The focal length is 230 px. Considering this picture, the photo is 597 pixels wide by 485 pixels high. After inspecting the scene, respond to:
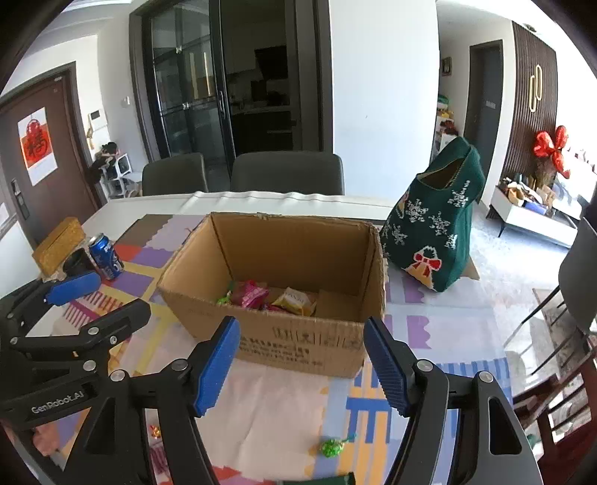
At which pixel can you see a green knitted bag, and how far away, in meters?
(433, 231), 0.315 meters

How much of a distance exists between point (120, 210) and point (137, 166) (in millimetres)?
1281

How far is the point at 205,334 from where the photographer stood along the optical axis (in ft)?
0.825

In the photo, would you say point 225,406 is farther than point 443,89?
No

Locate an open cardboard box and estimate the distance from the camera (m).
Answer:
(298,335), 0.196 m

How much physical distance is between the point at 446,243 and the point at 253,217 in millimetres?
289

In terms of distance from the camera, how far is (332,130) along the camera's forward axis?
116.6 cm

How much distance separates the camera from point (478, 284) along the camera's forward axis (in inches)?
14.31

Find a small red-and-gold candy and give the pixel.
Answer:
(155, 431)

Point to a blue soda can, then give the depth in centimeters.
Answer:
[106, 254], 38.4 centimeters

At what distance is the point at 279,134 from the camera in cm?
301.6

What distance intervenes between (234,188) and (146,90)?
5.208 ft

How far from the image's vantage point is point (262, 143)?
124.39 inches

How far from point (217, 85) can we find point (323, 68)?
730 mm

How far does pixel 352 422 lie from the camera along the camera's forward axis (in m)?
0.225

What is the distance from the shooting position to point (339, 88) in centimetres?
98.7

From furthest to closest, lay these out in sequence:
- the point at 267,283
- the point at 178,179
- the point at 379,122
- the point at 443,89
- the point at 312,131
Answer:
the point at 443,89
the point at 312,131
the point at 379,122
the point at 178,179
the point at 267,283

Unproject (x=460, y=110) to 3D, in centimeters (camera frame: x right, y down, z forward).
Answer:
(226.8, -210.4, 220.0)

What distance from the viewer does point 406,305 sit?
0.351 metres

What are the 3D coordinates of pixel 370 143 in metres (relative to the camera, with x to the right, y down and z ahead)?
(0.396, -0.653, 1.173)

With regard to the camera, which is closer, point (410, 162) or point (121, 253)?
point (121, 253)

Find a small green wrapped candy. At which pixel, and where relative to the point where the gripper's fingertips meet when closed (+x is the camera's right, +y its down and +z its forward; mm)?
(332, 446), offset (32, 171, 58)
